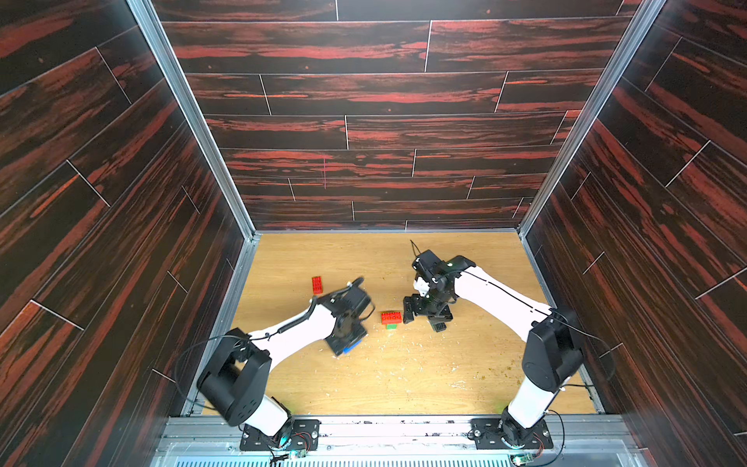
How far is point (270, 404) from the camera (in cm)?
57.0
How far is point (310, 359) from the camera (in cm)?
90.1
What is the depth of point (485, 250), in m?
1.155
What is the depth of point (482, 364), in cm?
87.8
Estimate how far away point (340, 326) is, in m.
0.631
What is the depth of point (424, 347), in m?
0.905
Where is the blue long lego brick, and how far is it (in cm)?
(346, 350), 85.1 cm
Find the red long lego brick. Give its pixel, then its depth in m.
(390, 317), 0.906 m
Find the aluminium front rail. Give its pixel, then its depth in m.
(406, 432), 0.767 m
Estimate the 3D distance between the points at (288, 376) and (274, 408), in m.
0.276
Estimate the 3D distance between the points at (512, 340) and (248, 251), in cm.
106.2
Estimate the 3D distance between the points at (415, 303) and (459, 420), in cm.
35.1
